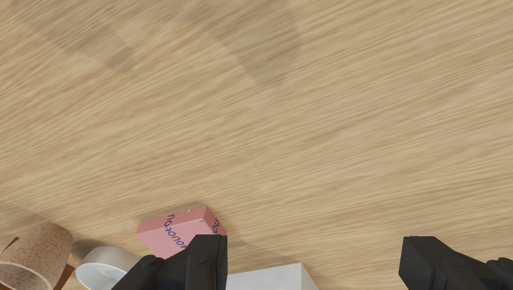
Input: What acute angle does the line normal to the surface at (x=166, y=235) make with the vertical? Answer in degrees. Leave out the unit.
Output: 0
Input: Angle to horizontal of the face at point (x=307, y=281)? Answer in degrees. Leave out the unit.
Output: 90
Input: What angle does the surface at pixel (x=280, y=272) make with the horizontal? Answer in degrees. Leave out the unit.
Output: 90
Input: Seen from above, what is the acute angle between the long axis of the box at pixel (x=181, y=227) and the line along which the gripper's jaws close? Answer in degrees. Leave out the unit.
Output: 25
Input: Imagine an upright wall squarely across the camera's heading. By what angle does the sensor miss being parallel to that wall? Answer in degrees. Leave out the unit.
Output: 53
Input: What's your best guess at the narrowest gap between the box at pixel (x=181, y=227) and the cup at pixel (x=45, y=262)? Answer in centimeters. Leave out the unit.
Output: 7.4
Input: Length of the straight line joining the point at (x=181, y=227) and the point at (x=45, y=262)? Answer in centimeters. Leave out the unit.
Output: 11.9
